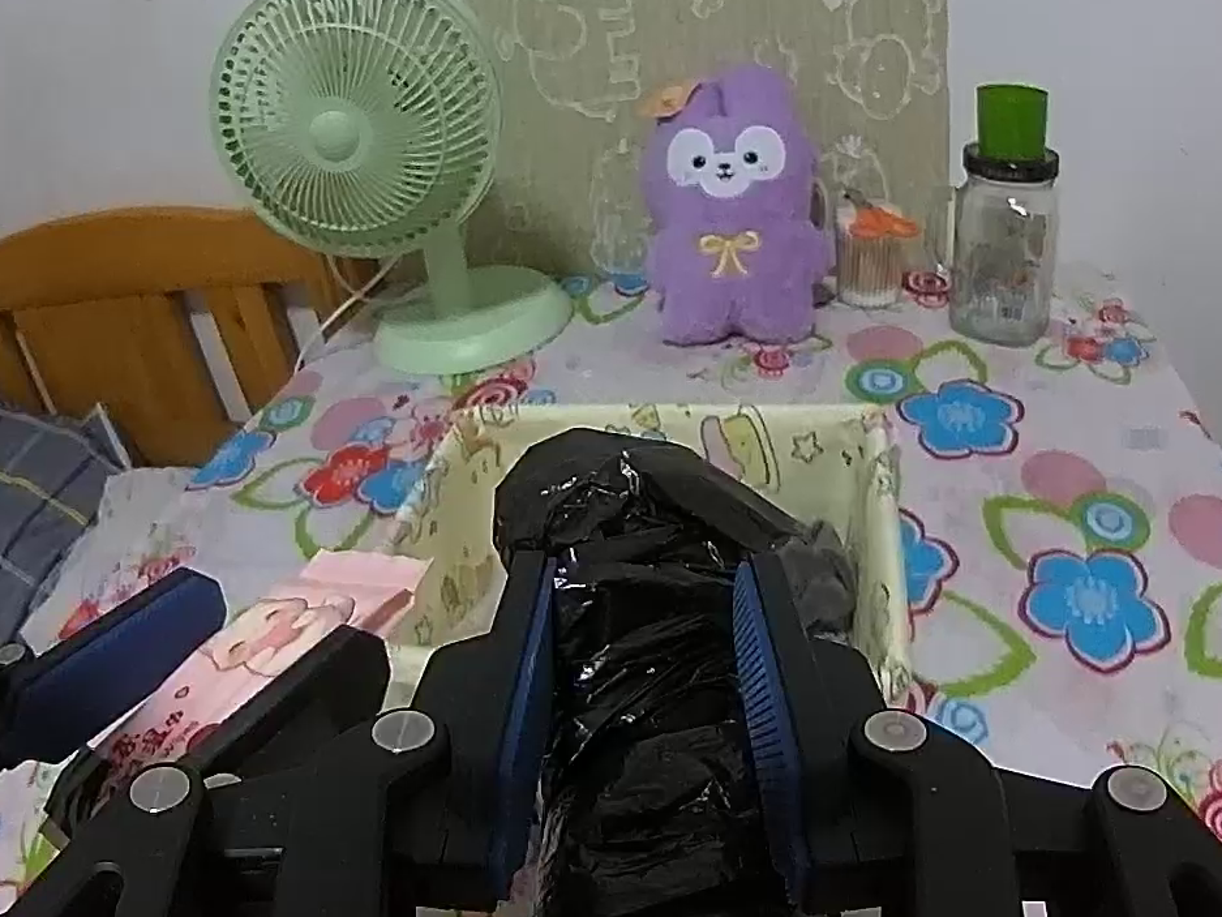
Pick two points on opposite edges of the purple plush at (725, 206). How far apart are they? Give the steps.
Actual size ≈ 12.3 cm
Edges: (650, 211), (810, 202)
Size in the image = √((810 - 650)² + (211 - 202)²) = 160 px
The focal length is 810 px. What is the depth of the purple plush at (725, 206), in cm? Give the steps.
Depth = focal length × actual size / size in the image = 810 × 12.3 / 160 = 62.3 cm
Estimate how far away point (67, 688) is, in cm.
10.7
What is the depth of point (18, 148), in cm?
80.3
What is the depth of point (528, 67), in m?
0.670
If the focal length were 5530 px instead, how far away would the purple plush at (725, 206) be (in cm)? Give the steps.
Depth = focal length × actual size / size in the image = 5530 × 12.3 / 160 = 425.1 cm
